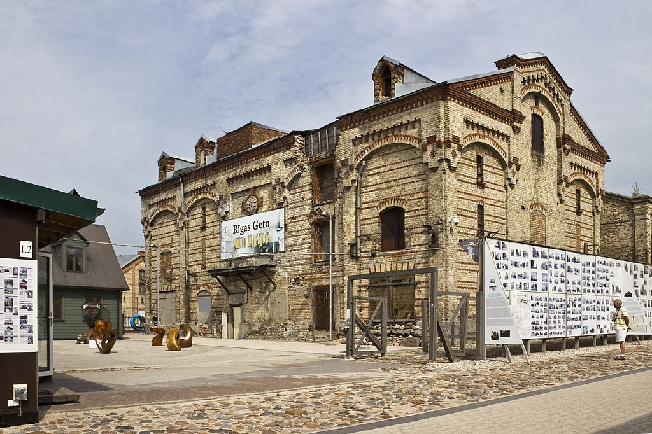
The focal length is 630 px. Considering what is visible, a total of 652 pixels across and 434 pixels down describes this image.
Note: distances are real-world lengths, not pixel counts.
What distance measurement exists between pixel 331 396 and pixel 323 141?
19.4 metres

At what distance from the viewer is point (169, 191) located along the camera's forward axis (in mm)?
38125

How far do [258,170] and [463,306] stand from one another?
1711 cm

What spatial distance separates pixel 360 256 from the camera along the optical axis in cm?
2561

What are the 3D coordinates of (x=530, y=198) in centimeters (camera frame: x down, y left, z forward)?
(-77, -871, 2673)

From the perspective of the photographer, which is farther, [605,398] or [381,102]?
[381,102]

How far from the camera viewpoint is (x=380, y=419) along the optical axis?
25.8ft

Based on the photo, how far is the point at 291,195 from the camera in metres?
29.6

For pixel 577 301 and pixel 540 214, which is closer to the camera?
pixel 577 301

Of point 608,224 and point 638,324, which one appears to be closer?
point 638,324

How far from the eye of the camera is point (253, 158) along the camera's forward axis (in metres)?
31.8

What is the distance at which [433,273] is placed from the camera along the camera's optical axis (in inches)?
621

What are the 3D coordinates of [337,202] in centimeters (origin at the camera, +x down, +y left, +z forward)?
(-61, -50, 2681)

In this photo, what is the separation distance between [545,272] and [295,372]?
813cm

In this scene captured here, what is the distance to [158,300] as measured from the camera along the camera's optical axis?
38.0 metres

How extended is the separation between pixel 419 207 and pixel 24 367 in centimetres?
1774

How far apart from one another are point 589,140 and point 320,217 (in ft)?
47.7

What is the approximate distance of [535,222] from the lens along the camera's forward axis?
27.1 m

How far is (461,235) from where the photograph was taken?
2316 cm

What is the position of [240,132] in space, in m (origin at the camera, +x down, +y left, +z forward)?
(-4.63, 4.67, 34.50)

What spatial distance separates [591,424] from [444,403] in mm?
2276

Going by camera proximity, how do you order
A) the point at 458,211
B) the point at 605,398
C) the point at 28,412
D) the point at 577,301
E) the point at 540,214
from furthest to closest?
the point at 540,214 → the point at 458,211 → the point at 577,301 → the point at 605,398 → the point at 28,412

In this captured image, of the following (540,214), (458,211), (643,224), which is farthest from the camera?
(643,224)
